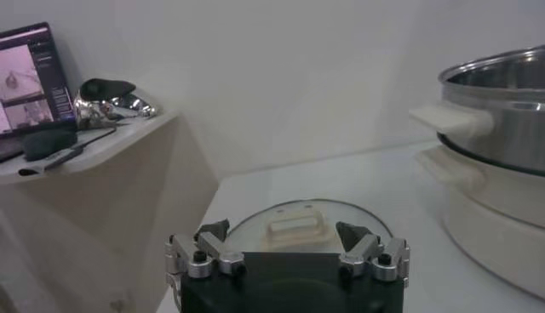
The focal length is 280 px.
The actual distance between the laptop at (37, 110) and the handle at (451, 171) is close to ninety centimetres.
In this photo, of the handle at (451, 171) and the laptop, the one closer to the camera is the handle.
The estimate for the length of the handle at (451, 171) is eight centimetres.
